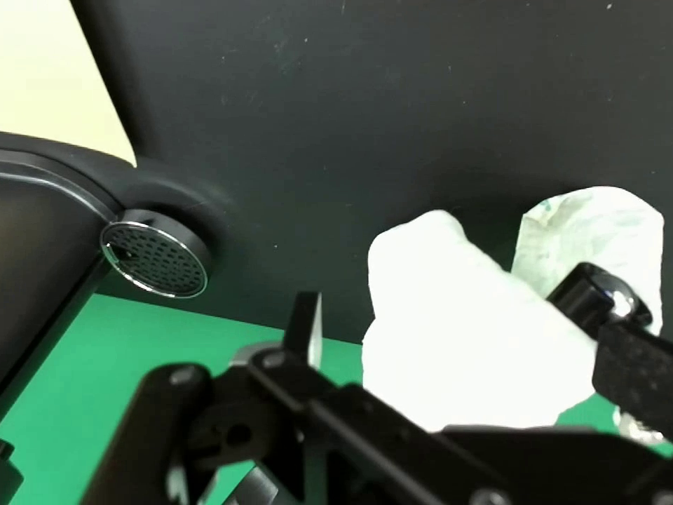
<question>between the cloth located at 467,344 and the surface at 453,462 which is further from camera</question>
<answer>The cloth located at 467,344</answer>
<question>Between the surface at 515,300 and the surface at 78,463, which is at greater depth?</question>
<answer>The surface at 78,463</answer>
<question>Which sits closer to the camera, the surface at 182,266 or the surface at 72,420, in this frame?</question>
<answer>The surface at 182,266</answer>
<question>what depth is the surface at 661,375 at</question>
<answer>12.3 centimetres</answer>
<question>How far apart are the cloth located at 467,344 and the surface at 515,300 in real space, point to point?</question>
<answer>2.5 centimetres</answer>
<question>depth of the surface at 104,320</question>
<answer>71.8 centimetres</answer>
